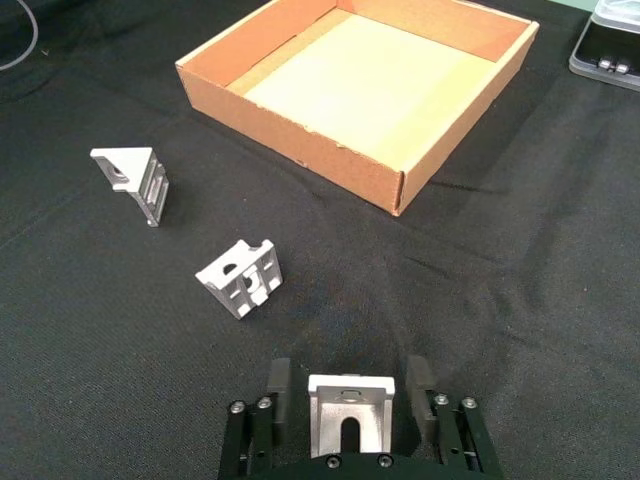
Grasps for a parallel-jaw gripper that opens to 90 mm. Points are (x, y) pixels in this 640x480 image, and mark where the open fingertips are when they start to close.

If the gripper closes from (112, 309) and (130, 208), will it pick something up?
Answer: No

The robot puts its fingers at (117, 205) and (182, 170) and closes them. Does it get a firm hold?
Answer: Yes

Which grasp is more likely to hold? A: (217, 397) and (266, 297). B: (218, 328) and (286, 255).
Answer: B

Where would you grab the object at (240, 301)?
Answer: [[231, 336], [278, 251]]

